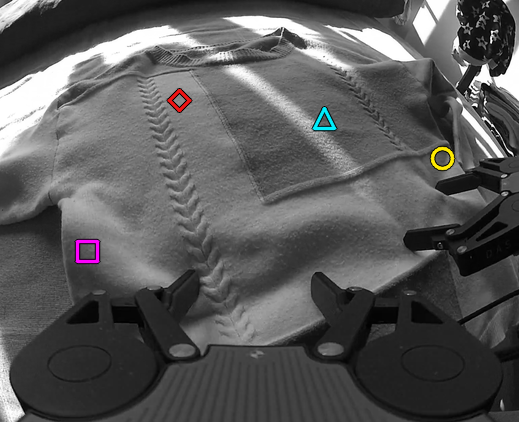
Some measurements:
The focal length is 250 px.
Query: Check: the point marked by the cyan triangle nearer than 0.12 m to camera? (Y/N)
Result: N
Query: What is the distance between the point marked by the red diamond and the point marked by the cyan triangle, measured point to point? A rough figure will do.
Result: 0.15 m
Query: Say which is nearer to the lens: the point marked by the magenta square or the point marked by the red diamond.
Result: the point marked by the magenta square
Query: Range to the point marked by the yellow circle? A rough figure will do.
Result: 0.25 m
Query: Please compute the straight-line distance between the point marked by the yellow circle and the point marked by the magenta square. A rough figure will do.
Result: 0.37 m
